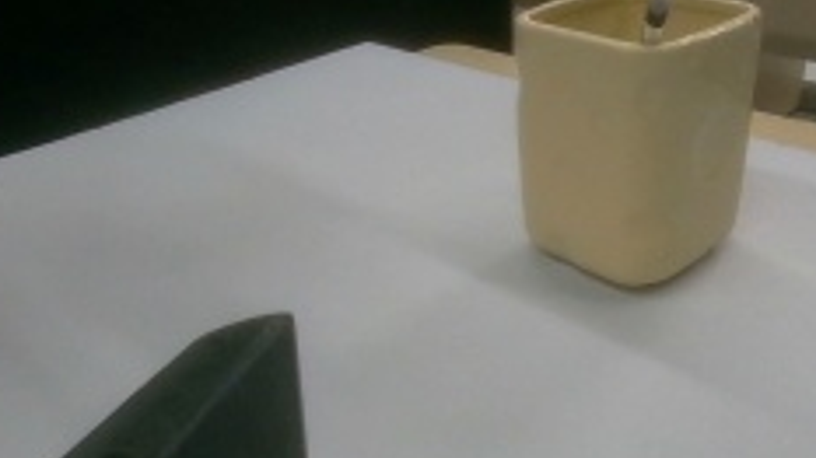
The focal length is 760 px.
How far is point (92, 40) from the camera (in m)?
0.782
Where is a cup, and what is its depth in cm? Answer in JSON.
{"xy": [639, 89], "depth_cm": 28.3}
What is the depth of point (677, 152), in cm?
30.2
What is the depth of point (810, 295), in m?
0.331
